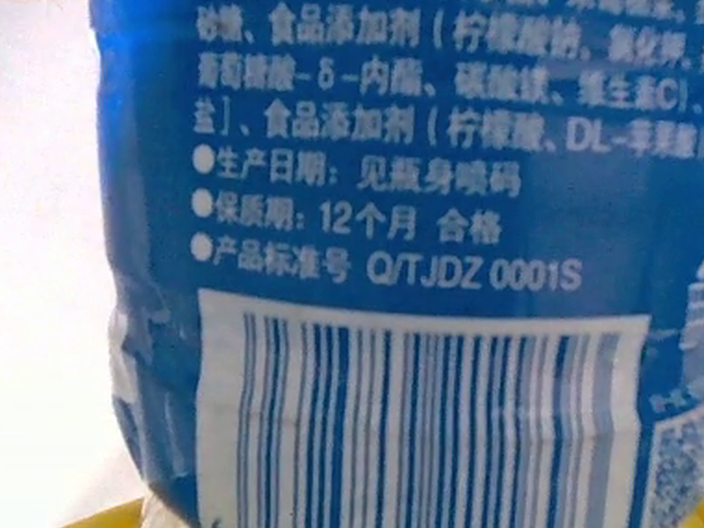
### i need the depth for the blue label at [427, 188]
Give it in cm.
5.4 cm

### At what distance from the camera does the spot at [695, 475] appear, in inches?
2.5 in

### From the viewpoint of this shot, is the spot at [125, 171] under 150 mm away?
yep

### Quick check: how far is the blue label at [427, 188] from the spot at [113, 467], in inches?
7.2 in

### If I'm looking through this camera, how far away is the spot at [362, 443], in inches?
2.2 in

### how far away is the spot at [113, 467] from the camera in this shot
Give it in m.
0.210 m

